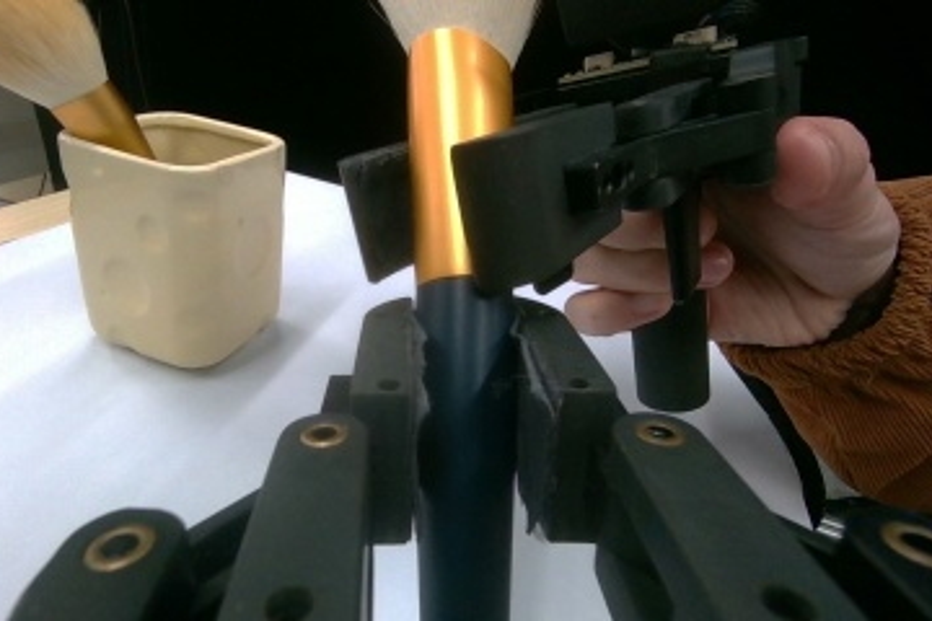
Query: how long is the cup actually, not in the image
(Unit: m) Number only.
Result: 0.135
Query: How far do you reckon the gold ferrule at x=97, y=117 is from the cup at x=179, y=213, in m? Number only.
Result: 0.055
